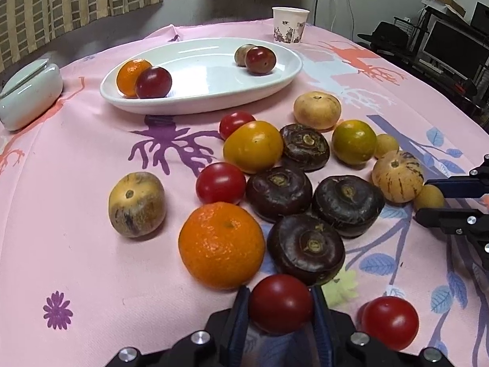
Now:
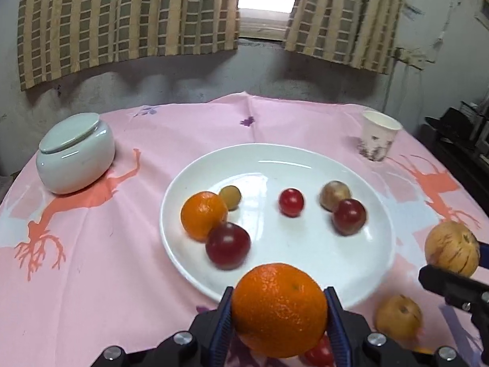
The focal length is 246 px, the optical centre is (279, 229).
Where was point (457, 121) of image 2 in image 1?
[391, 31]
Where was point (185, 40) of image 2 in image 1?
[113, 3]
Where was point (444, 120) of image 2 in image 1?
[377, 33]
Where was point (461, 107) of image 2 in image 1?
[395, 21]
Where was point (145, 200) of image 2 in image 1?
[90, 98]
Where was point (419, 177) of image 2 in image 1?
[336, 50]
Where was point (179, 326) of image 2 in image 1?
[112, 146]
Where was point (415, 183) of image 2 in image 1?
[332, 53]
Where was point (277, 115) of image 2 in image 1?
[200, 32]
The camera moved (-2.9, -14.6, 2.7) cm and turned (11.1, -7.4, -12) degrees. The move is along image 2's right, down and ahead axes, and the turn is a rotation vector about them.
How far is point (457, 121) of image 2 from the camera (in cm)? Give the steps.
Match in image 1: (391, 31)
Lens distortion: too large to triangulate
Depth by eye: about 91.5 cm
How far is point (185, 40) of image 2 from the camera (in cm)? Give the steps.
Match in image 1: (113, 3)
Lens distortion: too large to triangulate
Depth by eye: about 58.9 cm
